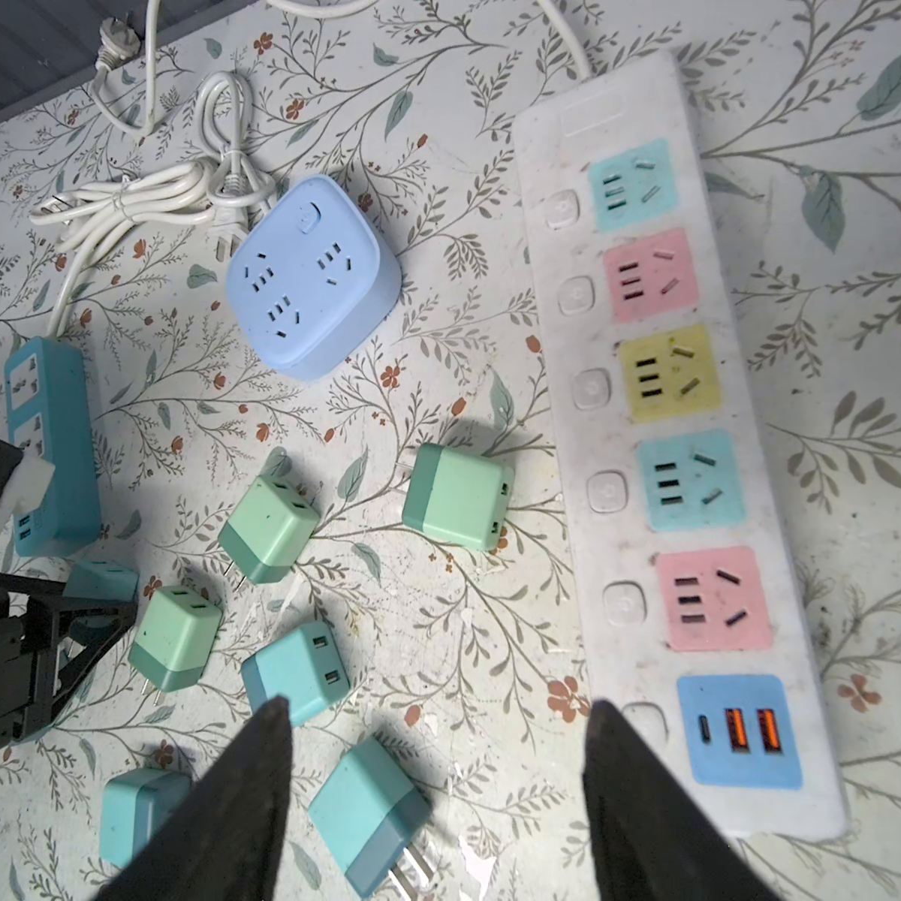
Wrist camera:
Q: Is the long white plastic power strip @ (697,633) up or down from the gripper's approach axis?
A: down
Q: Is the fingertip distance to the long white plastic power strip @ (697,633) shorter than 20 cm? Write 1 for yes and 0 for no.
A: 1
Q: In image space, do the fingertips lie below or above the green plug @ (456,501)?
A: below
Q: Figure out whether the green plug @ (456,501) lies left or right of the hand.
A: right
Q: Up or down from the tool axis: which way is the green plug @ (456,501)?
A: down
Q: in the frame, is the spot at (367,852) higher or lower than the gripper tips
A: lower
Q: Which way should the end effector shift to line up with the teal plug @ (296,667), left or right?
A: left
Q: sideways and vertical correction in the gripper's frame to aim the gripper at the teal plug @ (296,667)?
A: left: 7.0 cm, down: 12.9 cm
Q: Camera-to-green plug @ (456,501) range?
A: 24.1 cm
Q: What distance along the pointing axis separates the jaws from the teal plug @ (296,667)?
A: 12.2 cm
